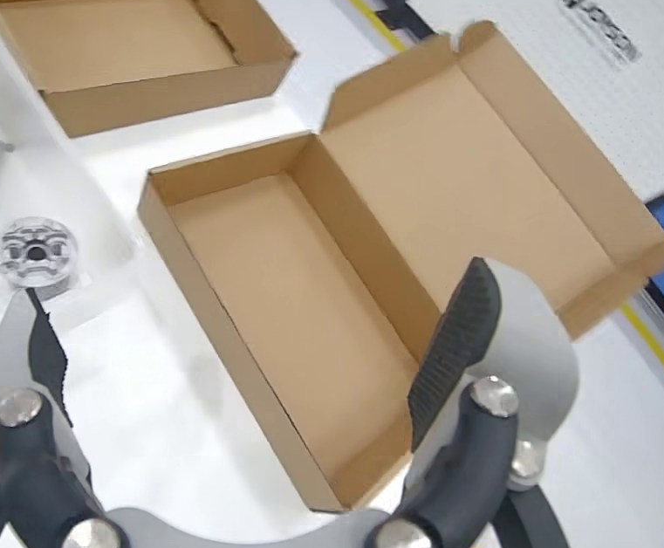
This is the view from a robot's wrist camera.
Question: Has pixel (530, 42) got more than 400 cm of space between it and the camera?
Answer: no

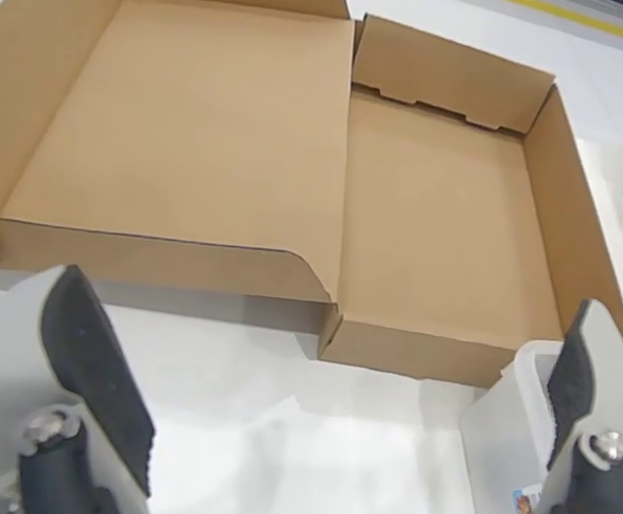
Question: Has pixel (299, 441) got more than 10 cm of space between it and the camera?
Answer: yes

